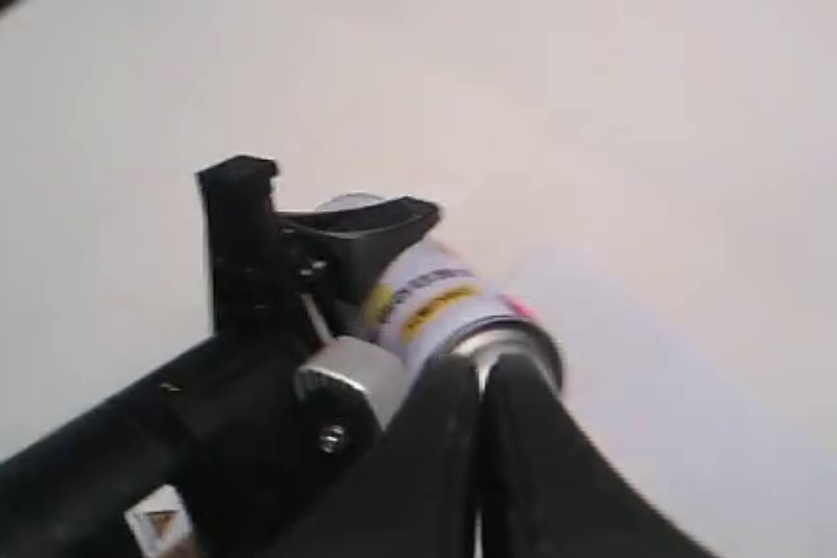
Q1. Tell me how much farther the gripper must advance to line up with the can at 428,308. (in centimeters) Reply in plain English.
A1. Looks like 20.7 cm.

Q2. What lateral offset do the fingertips have to make up to be aligned with the can at 428,308 (centimeters)? Reply in plain English.
A2. My estimate is 1.4 cm to the left.

